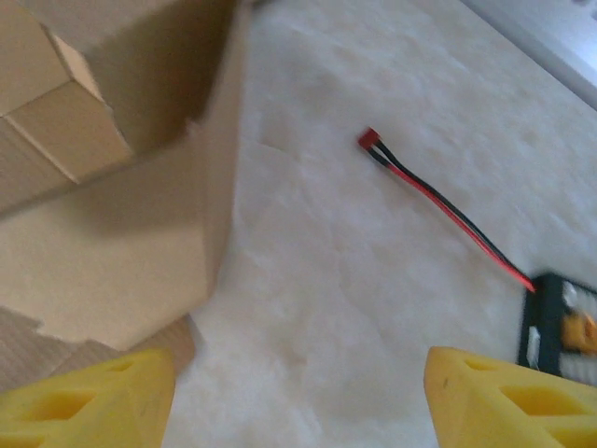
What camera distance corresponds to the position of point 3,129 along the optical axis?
0.730 ft

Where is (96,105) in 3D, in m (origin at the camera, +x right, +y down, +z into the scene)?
(-0.133, -0.081, 0.239)

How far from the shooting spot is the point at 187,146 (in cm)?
6.9

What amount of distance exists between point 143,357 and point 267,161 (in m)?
0.181

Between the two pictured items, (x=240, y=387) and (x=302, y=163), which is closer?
(x=240, y=387)

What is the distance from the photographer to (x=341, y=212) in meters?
0.243

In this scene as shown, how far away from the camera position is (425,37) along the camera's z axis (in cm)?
32.2

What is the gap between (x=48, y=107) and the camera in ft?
0.762

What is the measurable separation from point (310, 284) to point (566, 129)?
0.267 meters

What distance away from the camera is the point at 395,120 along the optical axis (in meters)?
0.280

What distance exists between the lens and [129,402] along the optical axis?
0.070 meters

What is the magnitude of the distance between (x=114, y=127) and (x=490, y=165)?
0.888 ft

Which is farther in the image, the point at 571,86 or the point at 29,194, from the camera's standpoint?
the point at 571,86

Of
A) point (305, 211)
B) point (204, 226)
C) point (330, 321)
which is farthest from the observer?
point (305, 211)

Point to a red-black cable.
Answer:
(439, 201)

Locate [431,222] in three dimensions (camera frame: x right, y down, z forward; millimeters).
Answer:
(91, -4, 252)

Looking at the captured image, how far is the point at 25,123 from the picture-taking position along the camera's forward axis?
226mm

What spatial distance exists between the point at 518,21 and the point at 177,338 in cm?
41.6
